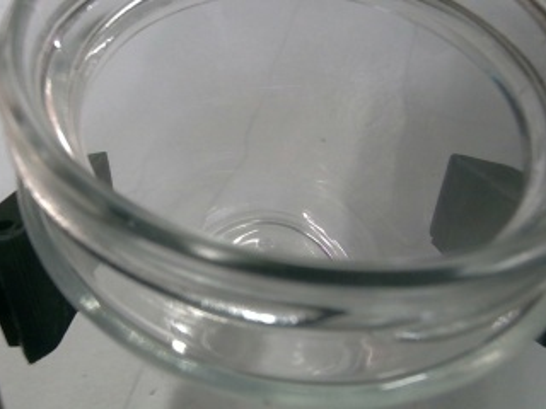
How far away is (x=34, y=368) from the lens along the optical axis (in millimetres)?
150

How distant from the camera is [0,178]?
19.5 cm

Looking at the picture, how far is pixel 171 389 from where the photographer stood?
0.152m

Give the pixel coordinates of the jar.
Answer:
(301, 256)

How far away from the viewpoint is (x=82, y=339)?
0.158 m

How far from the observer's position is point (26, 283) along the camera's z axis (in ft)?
0.220

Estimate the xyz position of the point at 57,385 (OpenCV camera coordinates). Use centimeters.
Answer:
(-8.9, 7.5, 14.7)

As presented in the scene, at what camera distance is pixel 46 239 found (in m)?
0.070

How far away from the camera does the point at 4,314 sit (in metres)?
0.069

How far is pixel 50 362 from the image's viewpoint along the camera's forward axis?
152mm
